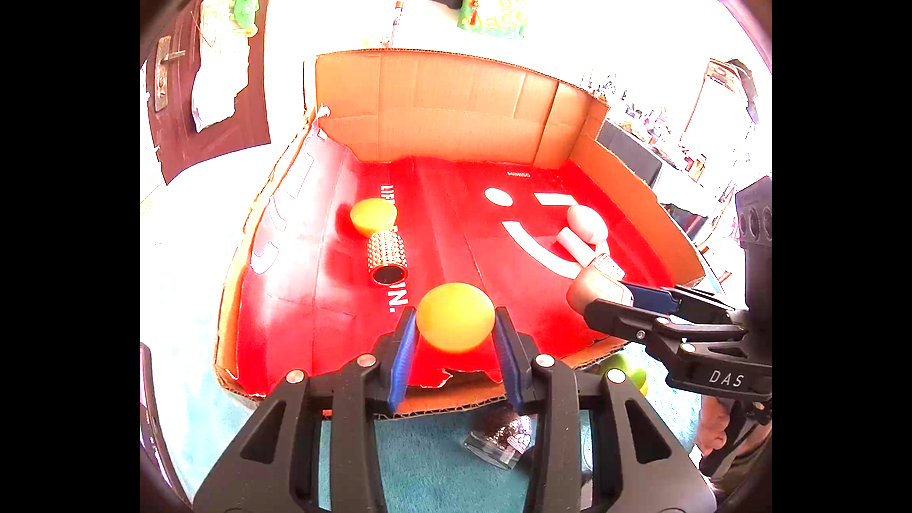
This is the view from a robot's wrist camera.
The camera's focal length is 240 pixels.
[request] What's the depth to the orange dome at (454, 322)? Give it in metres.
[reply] 0.107
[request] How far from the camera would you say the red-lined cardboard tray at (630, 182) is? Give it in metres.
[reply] 0.230
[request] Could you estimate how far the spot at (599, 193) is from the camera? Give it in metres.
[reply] 0.281
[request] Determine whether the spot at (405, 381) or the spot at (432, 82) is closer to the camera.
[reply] spot at (405, 381)
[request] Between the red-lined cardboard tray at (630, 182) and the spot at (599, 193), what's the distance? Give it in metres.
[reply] 0.055
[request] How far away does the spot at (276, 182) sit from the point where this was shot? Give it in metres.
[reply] 0.126
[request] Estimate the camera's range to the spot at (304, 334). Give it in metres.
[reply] 0.110
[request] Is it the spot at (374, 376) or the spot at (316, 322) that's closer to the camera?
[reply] spot at (374, 376)
